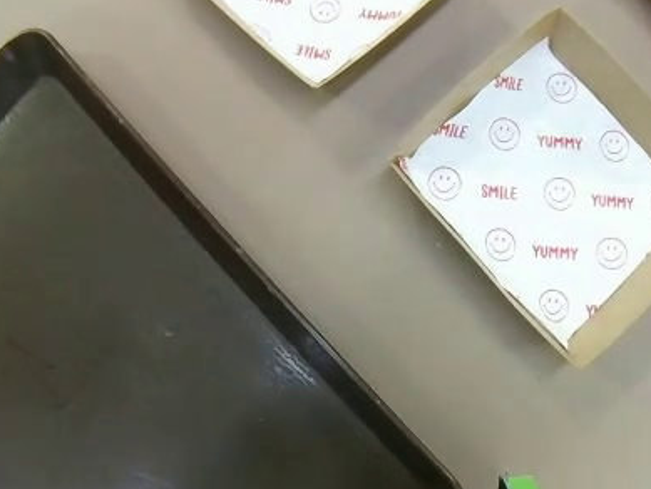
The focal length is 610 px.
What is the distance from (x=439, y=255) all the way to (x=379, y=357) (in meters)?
0.064

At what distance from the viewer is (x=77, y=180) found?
340 mm

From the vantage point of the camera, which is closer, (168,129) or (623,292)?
(623,292)

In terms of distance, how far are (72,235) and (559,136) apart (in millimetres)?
285

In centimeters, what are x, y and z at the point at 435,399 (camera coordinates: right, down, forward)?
(6.0, 8.3, 31.5)

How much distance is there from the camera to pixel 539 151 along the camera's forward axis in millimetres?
319

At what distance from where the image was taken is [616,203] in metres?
0.314

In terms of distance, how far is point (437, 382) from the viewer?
1.035 ft

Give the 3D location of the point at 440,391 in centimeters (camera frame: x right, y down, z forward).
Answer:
(6.2, 7.8, 31.5)

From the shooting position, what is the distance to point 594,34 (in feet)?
1.054

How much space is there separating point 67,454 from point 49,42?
0.809 feet

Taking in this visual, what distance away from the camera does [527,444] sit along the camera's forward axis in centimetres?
30.8

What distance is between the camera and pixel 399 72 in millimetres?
330

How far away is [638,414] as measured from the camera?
303 mm

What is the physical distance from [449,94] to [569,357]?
6.10 inches

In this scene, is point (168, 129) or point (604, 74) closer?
point (604, 74)

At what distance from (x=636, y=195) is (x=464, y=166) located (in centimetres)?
10.3

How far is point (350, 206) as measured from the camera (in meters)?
0.327

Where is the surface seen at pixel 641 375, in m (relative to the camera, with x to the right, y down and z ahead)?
(0.179, 0.071, 0.305)

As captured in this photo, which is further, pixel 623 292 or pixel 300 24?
pixel 300 24

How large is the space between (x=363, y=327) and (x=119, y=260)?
0.143 meters
